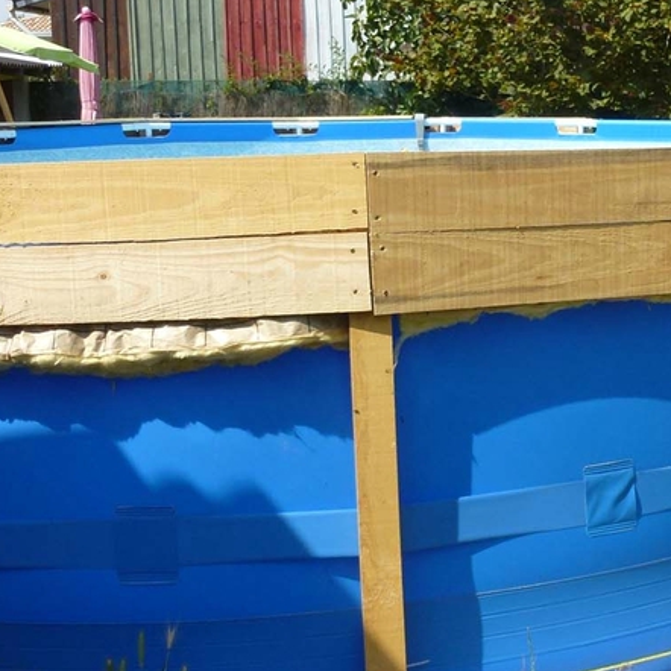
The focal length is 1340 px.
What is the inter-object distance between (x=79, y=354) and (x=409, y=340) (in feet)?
2.31

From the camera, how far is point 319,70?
21.6 m

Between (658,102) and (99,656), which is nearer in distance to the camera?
(99,656)

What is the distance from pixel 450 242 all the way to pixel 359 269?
0.70 ft

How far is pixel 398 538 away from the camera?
114 inches

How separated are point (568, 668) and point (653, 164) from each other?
1193 millimetres

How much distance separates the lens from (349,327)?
2.89 meters

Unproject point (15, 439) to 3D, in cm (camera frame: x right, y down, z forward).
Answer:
(-70, 23, 299)

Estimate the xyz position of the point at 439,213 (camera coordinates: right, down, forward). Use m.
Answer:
(0.22, -0.26, 2.88)

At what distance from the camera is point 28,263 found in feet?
9.44

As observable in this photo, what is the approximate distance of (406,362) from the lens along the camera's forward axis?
2945mm

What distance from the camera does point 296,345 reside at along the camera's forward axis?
2892 millimetres

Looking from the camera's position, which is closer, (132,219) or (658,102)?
(132,219)

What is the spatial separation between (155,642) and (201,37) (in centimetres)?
1971

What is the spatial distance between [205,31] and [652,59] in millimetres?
12612

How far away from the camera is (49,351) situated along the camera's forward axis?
9.51 ft

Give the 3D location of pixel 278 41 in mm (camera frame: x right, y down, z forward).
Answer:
(-891, -4657, 21569)

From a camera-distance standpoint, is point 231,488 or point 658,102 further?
point 658,102

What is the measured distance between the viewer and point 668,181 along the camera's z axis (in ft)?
9.97

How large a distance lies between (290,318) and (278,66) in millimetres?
19078

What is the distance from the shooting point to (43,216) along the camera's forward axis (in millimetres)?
2867
